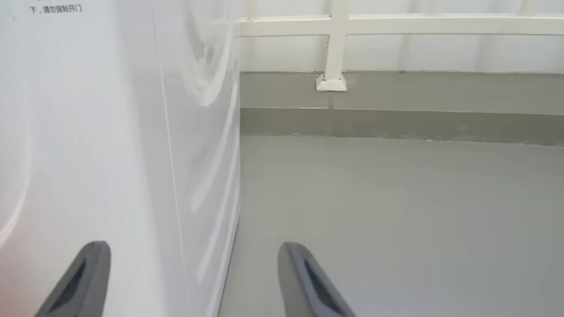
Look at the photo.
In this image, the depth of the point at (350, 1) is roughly 99.1 cm.
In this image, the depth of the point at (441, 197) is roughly 80.7 cm.
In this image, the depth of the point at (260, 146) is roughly 93.3 cm.
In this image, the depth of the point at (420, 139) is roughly 96.9 cm.
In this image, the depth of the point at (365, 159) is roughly 90.3 cm.
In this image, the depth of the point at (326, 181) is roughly 83.4 cm.
